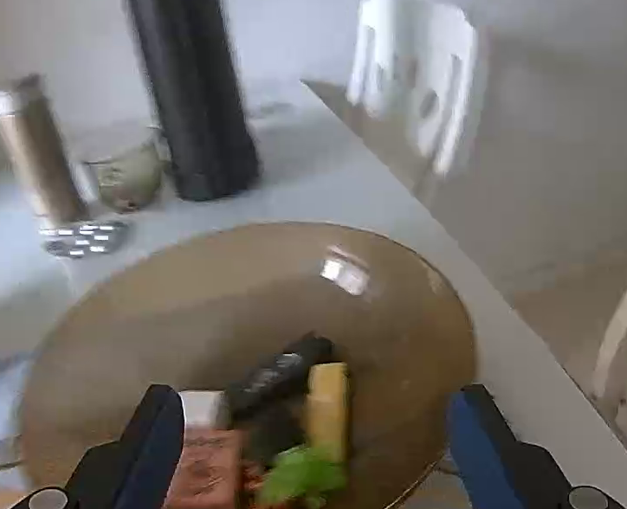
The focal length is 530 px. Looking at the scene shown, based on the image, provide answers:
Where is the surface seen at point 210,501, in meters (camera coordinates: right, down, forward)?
(-0.055, 0.133, 0.261)

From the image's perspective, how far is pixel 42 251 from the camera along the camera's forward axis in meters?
0.588

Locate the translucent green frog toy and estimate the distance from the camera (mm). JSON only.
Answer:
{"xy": [306, 472], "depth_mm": 263}

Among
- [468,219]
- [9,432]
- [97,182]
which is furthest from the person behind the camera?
[468,219]

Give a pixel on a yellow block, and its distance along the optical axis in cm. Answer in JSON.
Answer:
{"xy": [328, 409], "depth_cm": 31.4}

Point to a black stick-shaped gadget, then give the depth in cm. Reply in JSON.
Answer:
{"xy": [279, 372], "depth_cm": 34.5}

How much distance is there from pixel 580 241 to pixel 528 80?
1.855 ft

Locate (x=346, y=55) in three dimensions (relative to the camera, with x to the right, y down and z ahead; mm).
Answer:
(67, -400, 1024)

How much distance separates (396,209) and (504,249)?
3.121 feet

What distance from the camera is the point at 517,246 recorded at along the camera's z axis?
1.398 meters

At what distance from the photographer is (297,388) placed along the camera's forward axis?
344 mm

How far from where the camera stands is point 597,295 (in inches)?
56.87

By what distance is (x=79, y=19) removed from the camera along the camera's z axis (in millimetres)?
837

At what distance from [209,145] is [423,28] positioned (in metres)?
0.354

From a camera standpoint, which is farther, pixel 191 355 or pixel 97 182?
pixel 97 182

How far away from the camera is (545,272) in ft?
4.822

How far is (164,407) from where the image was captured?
0.106 m

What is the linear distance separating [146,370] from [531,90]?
1.125 metres

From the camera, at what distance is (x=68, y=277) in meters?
0.528

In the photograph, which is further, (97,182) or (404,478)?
(97,182)
